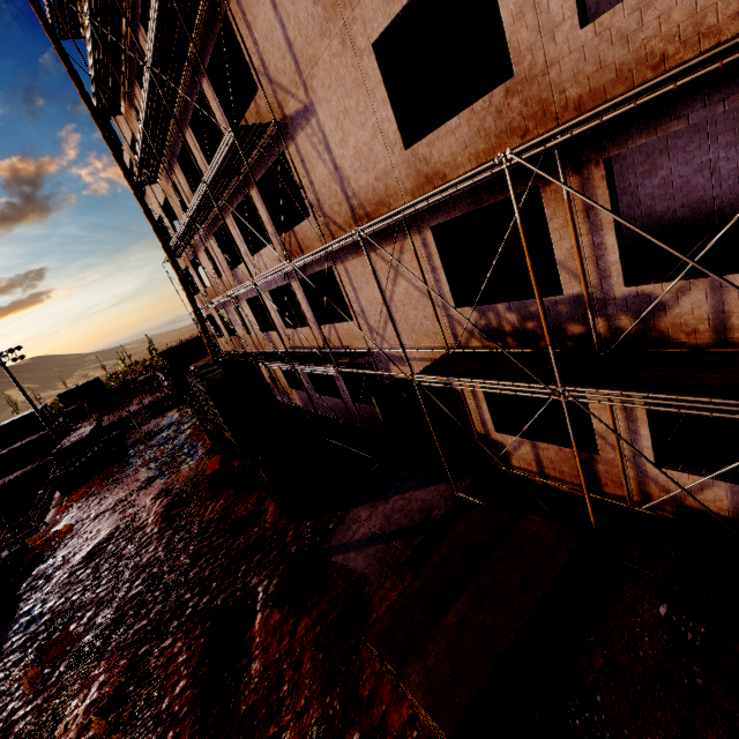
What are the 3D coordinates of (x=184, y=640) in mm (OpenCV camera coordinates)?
(-5215, 7620, 10398)

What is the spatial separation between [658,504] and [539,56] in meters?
9.08

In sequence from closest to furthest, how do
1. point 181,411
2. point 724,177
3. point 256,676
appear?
point 256,676
point 724,177
point 181,411

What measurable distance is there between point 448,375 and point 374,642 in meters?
5.90

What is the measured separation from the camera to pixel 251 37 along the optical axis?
10.9 meters

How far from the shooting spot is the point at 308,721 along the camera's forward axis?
737 centimetres

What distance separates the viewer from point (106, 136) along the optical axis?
19625 mm

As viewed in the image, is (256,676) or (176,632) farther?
(176,632)

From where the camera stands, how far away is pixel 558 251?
719 cm

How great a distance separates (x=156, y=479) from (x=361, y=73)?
23523 mm

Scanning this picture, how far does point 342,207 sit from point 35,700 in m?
16.8

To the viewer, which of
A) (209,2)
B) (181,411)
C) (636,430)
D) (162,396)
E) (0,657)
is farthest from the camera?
(162,396)

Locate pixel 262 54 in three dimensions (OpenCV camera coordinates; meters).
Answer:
(-3.14, -9.24, 10.85)

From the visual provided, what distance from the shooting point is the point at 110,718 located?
8984mm

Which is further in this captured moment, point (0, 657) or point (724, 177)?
point (0, 657)

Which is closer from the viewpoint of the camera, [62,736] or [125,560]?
[62,736]

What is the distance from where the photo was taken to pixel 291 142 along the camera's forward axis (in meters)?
11.8

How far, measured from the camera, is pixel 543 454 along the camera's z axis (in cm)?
1006

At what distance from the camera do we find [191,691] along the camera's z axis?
29.0 feet

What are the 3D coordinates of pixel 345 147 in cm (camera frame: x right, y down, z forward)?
(-65, -609, 1012)

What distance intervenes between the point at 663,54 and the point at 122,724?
16.4 metres

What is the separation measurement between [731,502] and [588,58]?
817 cm

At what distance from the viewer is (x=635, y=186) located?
12.2m
